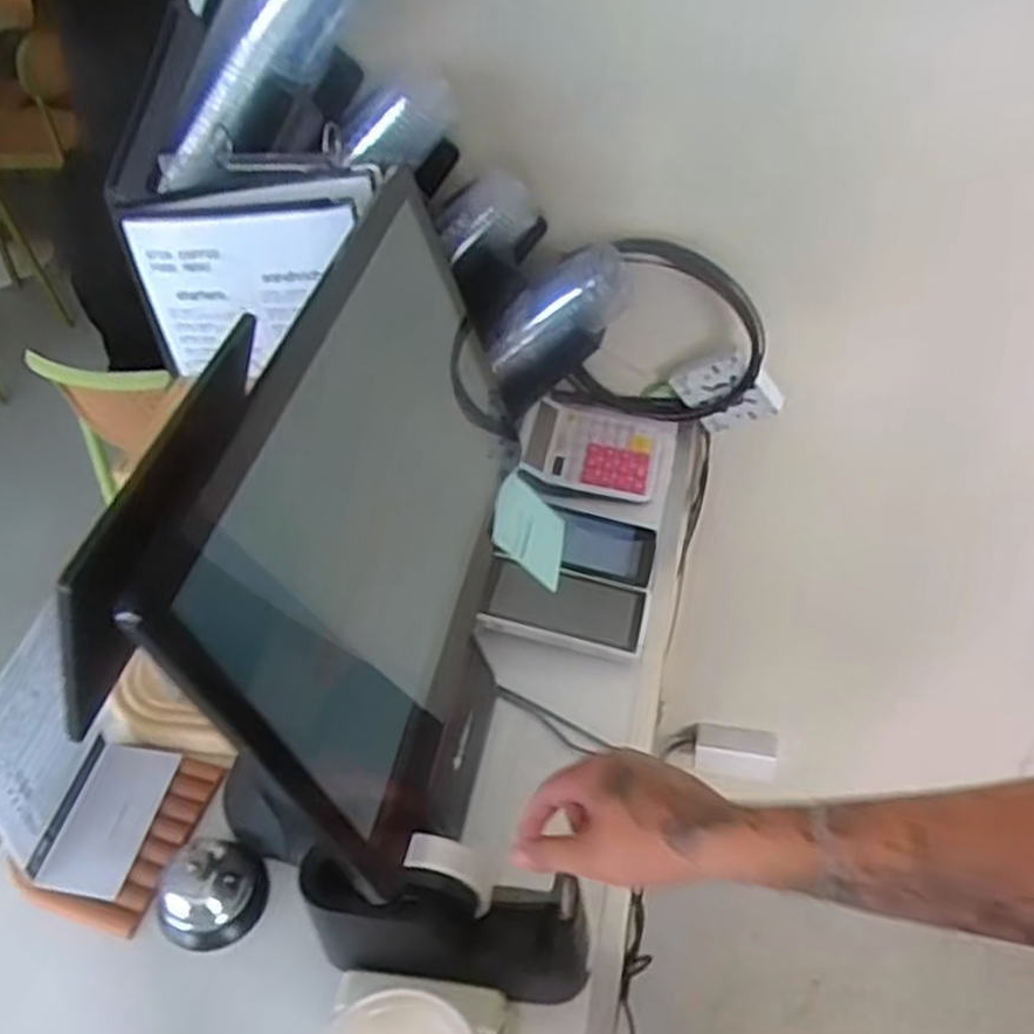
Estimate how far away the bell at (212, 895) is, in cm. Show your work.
Opposite edges: (212, 838), (212, 952)
Actual size ~ 8.5 cm
Size in pixels = 952 - 838 = 114 px
Focal length ~ 920 px
Distance from the camera = focal length * actual size / size in pixels = 920 * 8.5 / 114 = 68.6 cm
